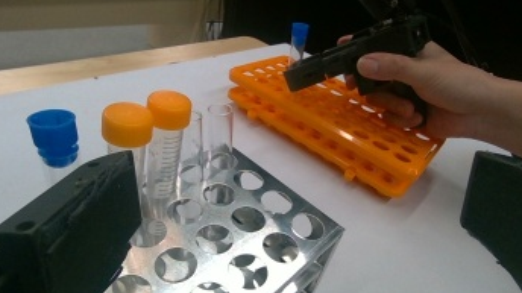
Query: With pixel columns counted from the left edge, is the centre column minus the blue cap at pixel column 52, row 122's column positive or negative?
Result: Positive
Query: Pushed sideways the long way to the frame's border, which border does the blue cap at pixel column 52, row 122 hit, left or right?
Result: Right
